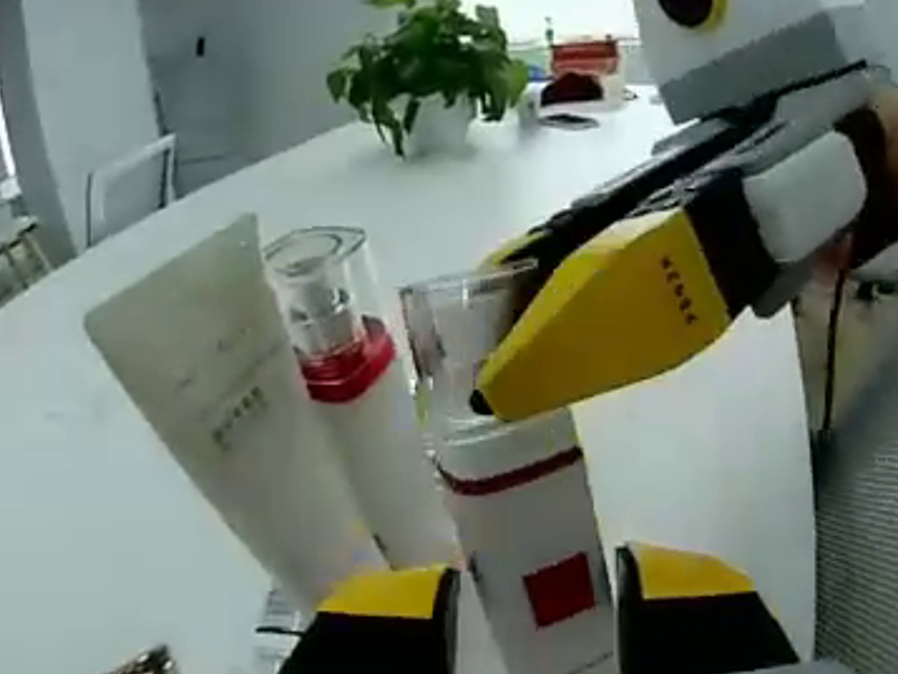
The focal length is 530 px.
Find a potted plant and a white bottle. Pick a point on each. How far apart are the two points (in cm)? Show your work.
Potted plant: at (438, 71), depth ≈ 85.8 cm
White bottle: at (521, 509), depth ≈ 9.7 cm
Gap in the image plane ≈ 47.6 cm
Depth gap = 85.8 - 9.7 = 76.1 cm
Distance = sqrt(gap in the image plane^2 + depth gap^2) = sqrt(47.6^2 + 76.1^2) = 89.8 cm
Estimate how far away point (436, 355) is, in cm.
10.5
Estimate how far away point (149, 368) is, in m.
0.101
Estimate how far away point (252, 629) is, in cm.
19.8
